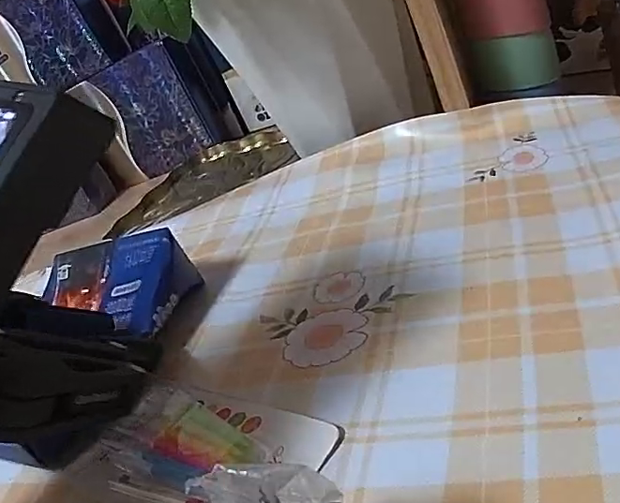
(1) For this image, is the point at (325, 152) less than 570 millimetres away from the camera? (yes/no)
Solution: Yes
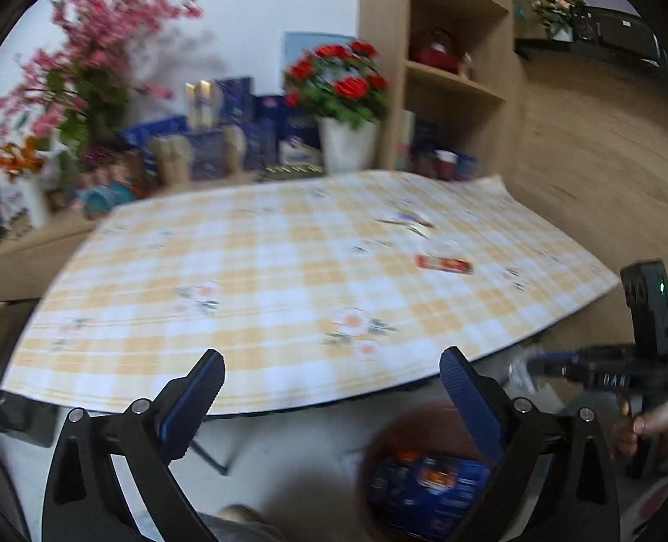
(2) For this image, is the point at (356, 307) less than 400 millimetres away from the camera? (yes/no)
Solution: Yes
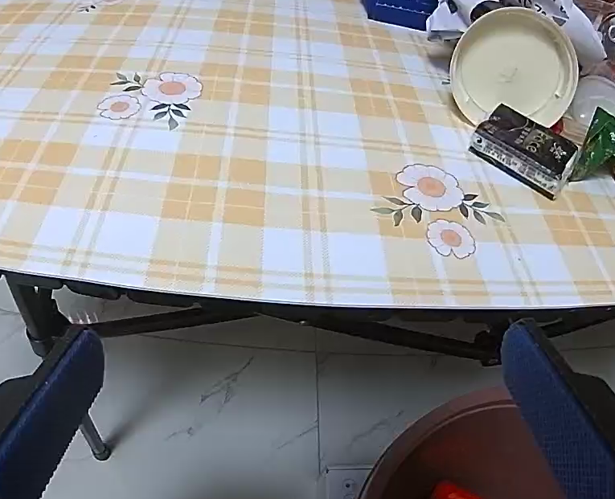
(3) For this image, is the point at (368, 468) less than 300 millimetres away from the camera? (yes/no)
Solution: No
